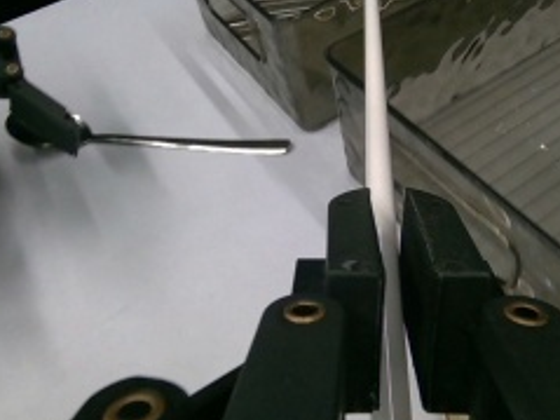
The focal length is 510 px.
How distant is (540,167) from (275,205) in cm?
13.8

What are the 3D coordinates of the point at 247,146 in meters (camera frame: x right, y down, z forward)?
(-0.018, -0.037, 0.303)

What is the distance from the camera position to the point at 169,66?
371mm

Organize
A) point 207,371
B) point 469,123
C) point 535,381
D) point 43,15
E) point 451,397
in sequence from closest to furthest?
point 535,381 < point 451,397 < point 207,371 < point 469,123 < point 43,15

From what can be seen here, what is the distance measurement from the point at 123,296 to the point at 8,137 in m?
0.17

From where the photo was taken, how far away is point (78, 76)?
0.39 m

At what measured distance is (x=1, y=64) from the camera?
0.877ft

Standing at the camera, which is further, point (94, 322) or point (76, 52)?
point (76, 52)

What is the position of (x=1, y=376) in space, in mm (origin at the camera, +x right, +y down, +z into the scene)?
(-125, 75, 247)

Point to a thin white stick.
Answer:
(371, 62)

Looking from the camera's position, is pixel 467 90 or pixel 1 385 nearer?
pixel 1 385

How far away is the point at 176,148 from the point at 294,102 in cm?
8.0

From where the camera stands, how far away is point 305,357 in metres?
0.06

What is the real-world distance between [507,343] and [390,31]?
198mm

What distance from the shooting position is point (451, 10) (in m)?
0.24

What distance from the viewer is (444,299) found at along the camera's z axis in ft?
0.23

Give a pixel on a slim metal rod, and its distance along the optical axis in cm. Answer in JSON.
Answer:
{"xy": [190, 146], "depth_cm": 31.4}

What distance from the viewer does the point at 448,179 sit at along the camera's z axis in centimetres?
17.5

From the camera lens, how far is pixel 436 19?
23.9 cm
